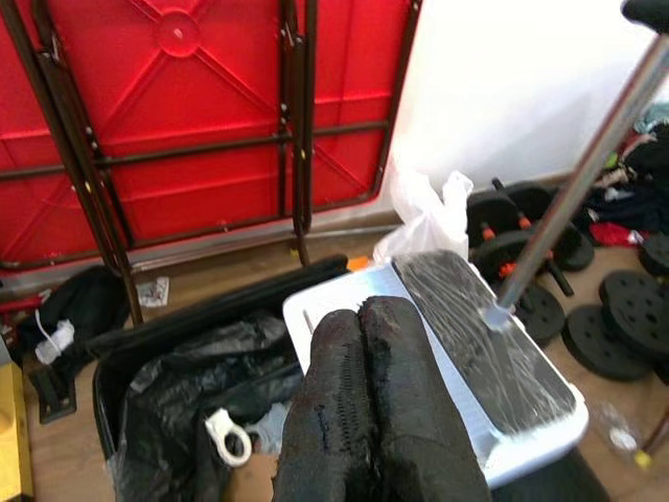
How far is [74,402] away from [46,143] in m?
0.528

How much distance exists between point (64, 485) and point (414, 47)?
1.101 meters

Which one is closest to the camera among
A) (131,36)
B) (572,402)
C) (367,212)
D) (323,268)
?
(572,402)

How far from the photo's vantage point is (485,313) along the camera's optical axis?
1.620ft

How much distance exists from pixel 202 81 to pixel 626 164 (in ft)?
4.485

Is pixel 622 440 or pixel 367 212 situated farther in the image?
pixel 367 212

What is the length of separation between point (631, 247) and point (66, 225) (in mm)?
1556

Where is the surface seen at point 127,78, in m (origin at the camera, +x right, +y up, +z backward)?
(-0.331, 0.273, -0.655)

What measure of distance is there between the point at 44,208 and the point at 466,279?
732 millimetres

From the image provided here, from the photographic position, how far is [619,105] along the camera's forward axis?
32.9 centimetres

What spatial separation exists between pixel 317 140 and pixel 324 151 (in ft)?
0.108

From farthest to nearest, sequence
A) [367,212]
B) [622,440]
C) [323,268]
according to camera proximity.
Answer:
[367,212], [622,440], [323,268]

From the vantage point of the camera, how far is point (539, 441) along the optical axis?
0.412 m

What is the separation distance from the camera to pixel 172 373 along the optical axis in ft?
2.285

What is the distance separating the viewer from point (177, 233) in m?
0.909

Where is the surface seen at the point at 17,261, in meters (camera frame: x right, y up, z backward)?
(-0.621, -0.012, -0.815)

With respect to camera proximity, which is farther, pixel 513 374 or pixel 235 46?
pixel 235 46

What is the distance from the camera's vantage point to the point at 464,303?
0.501m

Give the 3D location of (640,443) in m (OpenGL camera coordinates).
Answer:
(0.649, -0.408, -0.931)

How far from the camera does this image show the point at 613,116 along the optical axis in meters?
0.335

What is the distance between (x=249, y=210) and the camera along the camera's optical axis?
3.109 ft

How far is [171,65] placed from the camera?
2.192ft

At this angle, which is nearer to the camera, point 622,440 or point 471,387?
point 471,387
